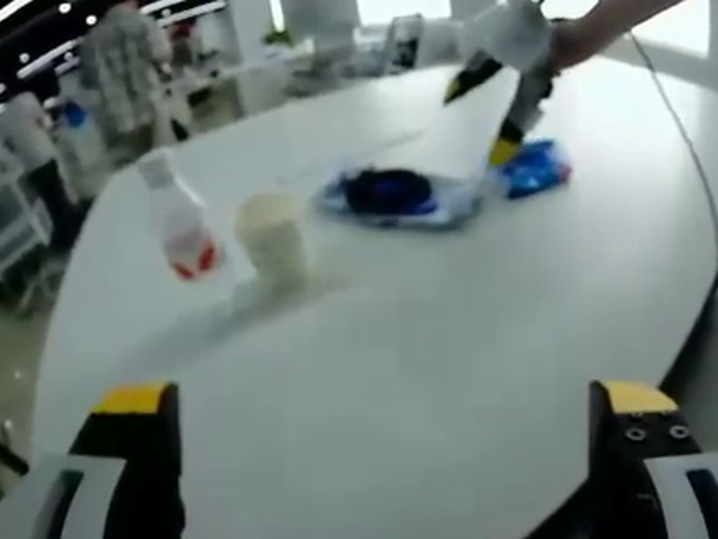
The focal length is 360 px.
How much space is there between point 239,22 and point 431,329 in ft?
18.911

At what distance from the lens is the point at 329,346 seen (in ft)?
0.989

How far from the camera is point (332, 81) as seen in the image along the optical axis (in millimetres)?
2501

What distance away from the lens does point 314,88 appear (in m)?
2.619

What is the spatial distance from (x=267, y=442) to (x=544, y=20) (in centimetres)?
40.7

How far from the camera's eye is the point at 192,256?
0.950 feet

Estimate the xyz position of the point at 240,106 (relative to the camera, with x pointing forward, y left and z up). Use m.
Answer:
(2.886, 1.101, 1.456)

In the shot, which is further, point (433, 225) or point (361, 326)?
point (433, 225)

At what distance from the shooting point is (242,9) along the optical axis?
163.00 inches

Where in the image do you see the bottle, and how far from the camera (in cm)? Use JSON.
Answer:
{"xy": [176, 222], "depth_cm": 27.2}

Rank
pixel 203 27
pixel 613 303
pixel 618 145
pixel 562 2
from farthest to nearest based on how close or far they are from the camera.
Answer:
pixel 203 27 > pixel 562 2 > pixel 618 145 > pixel 613 303

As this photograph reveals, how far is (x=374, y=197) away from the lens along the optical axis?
442 millimetres

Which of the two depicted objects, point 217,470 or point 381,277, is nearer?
point 217,470

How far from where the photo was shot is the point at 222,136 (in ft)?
2.919

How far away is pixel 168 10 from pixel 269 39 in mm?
3020

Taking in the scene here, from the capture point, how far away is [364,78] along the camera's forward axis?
2.412 metres

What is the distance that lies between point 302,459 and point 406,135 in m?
0.602

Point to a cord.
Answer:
(678, 121)

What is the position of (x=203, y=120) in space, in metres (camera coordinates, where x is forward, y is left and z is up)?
(4.270, 2.170, 1.998)
